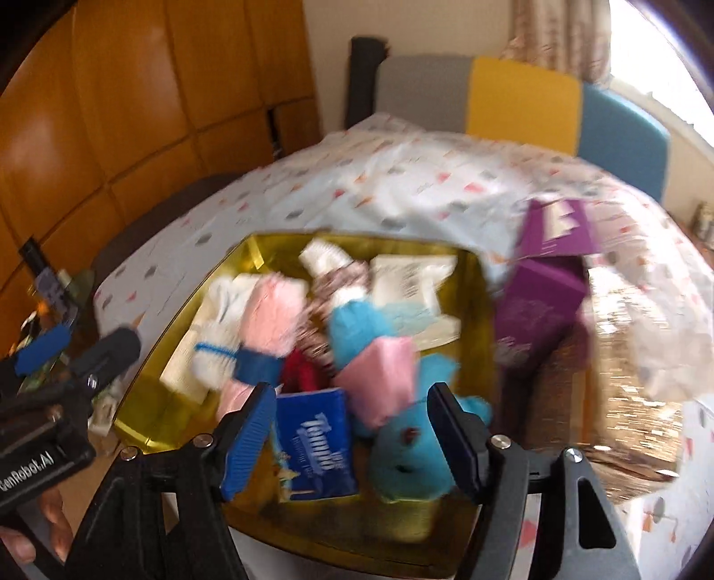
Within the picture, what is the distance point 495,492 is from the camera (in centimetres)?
5.1

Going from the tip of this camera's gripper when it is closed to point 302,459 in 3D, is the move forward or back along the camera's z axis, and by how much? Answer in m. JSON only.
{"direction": "forward", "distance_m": 0.021}

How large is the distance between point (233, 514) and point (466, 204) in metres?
0.509

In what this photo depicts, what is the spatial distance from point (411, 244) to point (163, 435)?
0.315 m

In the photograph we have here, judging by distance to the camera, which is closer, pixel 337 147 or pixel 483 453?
pixel 483 453

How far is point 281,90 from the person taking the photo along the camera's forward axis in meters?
0.969

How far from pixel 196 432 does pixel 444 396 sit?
213mm

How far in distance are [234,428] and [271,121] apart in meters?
1.371

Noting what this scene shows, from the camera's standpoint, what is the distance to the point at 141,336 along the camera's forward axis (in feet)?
0.947

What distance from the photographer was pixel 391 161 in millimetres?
492

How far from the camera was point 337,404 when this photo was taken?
16.4cm

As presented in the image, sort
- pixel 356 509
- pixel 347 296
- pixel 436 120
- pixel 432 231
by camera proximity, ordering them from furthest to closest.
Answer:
pixel 436 120 > pixel 432 231 > pixel 347 296 > pixel 356 509

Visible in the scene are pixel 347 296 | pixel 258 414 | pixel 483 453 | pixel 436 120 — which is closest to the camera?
pixel 483 453

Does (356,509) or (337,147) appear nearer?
(356,509)

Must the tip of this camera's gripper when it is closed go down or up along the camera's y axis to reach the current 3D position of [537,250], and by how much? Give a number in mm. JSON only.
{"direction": "up", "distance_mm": 75}

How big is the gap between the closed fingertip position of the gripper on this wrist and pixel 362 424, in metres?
0.054

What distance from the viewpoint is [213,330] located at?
21.0 cm

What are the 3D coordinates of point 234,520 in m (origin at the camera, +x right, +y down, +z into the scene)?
(-0.086, 0.154, 0.146)

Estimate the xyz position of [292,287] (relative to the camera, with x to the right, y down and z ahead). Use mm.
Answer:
(-40, -17, 187)

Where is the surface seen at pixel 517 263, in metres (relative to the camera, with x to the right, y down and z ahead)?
(0.106, -0.031, 0.150)

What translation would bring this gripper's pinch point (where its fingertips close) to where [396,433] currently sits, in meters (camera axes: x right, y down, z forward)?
(0.023, 0.029, 0.007)

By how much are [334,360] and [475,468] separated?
14.7 centimetres

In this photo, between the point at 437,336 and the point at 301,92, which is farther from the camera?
the point at 301,92

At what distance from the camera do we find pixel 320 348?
20.4 centimetres

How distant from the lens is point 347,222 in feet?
1.240

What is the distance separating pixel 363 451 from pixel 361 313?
10.1cm

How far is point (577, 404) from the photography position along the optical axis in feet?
0.362
